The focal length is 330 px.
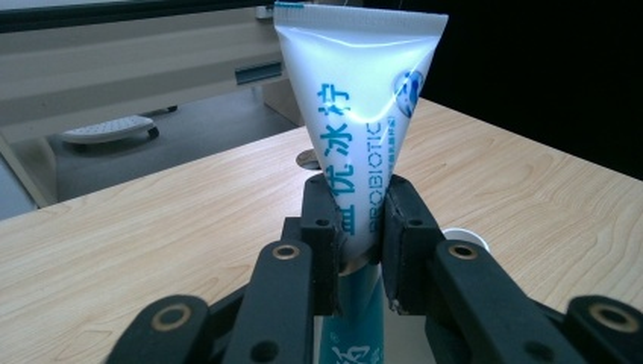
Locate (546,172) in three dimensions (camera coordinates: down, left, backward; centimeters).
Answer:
(-1.1, -24.6, -35.8)

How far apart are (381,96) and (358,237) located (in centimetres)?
3.9

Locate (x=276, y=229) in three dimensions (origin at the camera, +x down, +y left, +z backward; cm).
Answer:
(4.3, 4.0, -29.4)

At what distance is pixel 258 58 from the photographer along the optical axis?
1.345 meters

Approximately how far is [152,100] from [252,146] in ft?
3.228

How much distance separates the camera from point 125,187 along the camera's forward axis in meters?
0.352

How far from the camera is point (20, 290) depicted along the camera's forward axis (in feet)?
0.809

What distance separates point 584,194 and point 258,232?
1.050ft

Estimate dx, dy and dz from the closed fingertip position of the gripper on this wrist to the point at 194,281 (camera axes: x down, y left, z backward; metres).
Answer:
(0.068, 0.106, -0.137)

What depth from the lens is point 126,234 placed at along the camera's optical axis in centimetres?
29.4

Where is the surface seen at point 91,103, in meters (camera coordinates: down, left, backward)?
(-0.264, 0.777, -1.103)

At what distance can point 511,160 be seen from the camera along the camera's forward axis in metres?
0.380

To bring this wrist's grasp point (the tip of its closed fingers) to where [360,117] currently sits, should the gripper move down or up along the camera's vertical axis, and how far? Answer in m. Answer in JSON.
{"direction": "up", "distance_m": 0.024}

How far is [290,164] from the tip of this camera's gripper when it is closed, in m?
0.276

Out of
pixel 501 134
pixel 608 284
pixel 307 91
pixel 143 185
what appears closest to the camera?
pixel 307 91

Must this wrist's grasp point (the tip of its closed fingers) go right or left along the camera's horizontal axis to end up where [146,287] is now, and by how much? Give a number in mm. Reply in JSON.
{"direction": "left", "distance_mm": 142}

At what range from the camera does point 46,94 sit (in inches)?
40.33

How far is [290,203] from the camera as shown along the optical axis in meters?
0.325

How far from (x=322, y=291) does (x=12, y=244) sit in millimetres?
341

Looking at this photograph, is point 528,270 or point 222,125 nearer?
point 528,270

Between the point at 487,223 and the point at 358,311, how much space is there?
0.242m

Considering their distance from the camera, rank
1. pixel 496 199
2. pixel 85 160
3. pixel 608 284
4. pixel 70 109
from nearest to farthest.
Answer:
pixel 608 284
pixel 496 199
pixel 70 109
pixel 85 160

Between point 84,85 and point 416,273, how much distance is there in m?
1.315

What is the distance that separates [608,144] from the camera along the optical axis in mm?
644

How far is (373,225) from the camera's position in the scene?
93 millimetres

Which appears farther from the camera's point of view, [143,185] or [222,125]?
[222,125]

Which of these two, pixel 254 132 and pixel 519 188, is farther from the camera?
pixel 254 132
